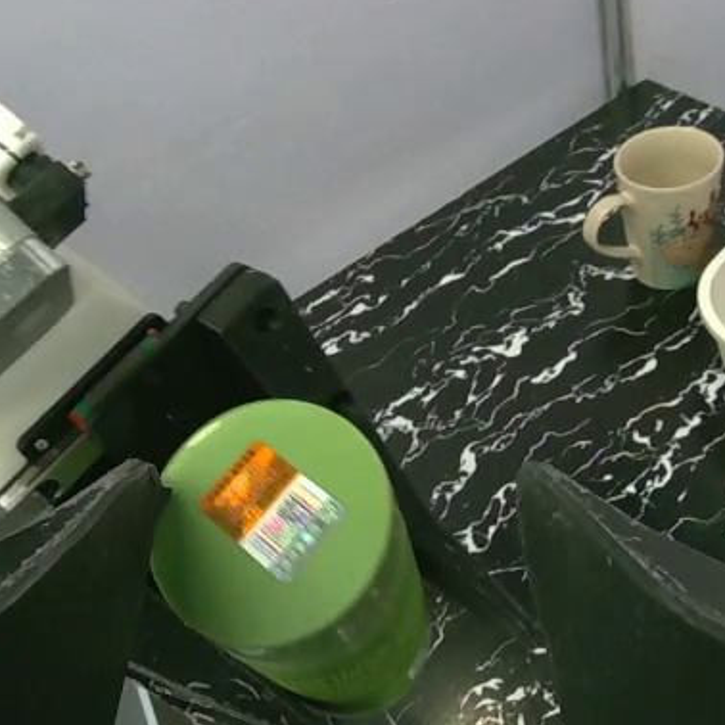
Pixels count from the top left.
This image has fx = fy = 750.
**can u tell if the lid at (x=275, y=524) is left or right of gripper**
Left

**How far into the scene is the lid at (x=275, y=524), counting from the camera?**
14.0 cm

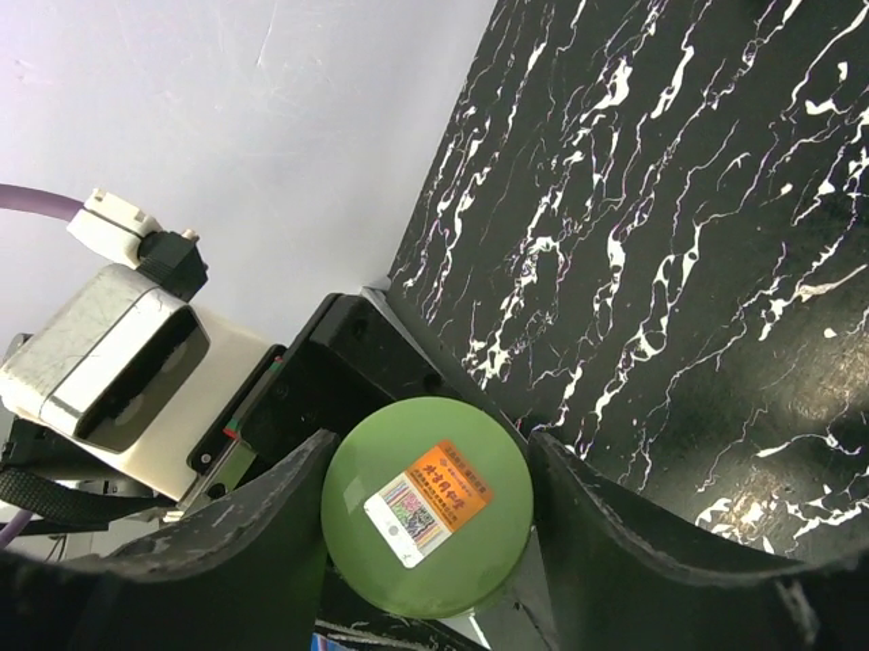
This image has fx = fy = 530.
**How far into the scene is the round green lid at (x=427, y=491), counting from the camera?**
11.9 cm

